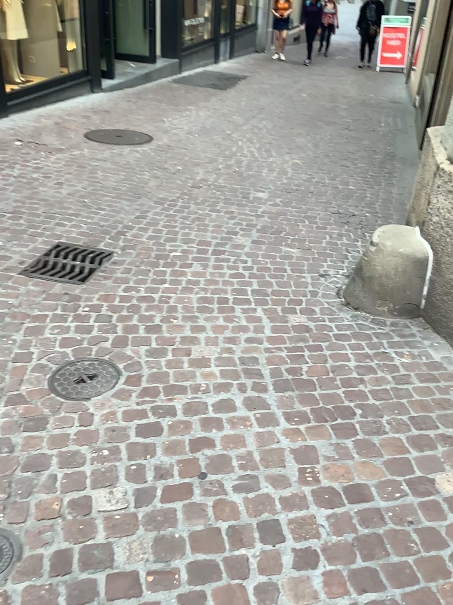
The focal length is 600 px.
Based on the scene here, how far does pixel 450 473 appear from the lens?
2.05 meters

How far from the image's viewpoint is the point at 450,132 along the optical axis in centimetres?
279

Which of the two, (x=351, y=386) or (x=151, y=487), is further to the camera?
(x=351, y=386)

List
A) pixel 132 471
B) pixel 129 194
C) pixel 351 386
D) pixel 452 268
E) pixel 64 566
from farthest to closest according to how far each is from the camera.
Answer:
pixel 129 194 > pixel 452 268 > pixel 351 386 > pixel 132 471 > pixel 64 566

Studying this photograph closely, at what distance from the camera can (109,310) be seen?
10.1ft

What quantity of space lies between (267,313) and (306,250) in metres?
0.94

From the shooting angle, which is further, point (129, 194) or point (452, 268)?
point (129, 194)

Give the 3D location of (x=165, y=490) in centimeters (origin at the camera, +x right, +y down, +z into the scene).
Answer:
(-20, 62, 196)

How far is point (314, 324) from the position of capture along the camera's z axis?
9.76ft

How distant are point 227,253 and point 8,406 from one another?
1.82 m

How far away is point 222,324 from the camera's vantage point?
2.96m

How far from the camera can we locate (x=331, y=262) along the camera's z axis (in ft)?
12.2

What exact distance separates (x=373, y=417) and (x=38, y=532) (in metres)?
1.28

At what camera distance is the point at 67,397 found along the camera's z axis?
2.40m

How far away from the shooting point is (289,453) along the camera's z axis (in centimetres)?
214

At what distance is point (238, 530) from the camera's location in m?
1.82

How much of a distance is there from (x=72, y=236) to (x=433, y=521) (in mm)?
2865

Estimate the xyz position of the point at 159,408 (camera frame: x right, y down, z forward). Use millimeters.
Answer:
(-261, 418, 2355)

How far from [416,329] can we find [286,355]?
70cm

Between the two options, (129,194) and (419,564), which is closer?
(419,564)

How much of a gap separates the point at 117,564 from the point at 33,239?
2598mm

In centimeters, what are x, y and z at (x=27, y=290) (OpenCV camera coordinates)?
(-108, -7, 324)

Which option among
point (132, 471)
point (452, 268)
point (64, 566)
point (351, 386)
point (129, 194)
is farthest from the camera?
point (129, 194)
